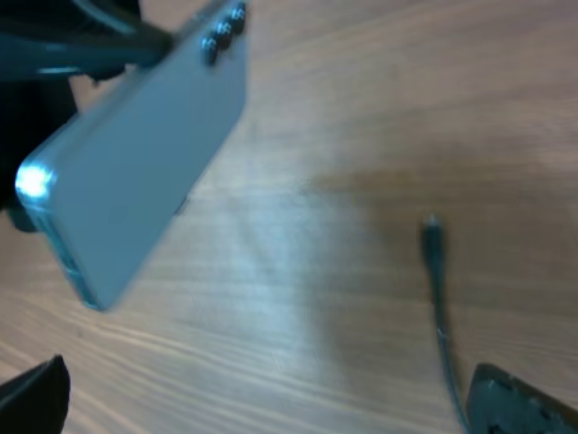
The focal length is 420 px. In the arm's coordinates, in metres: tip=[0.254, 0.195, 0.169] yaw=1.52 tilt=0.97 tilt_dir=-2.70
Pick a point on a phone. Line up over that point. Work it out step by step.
Phone: pixel (108, 177)
Where the gripper would land: (449, 392)
Error right in the picture ~ -0.049 m
Error up in the picture ~ 0.060 m
Picture right, in the arm's axes = (cos(yaw), sin(yaw)) = (cos(1.52), sin(1.52)) = (0.051, 0.999)
Picture up, in the arm's axes = (-sin(yaw), cos(yaw)) = (-0.999, 0.051)
Move = error right * picture right + error up * picture up = -0.049 * (0.051, 0.999) + 0.060 * (-0.999, 0.051) = (-0.062, -0.046) m
Goal = tip + move = (0.254, 0.195) + (-0.062, -0.046) = (0.192, 0.149) m
Length of the move = sqrt((-0.062)**2 + (-0.046)**2) = 0.077 m
Lined up already (within 0.02 m)? 0.077 >= 0.02, so no
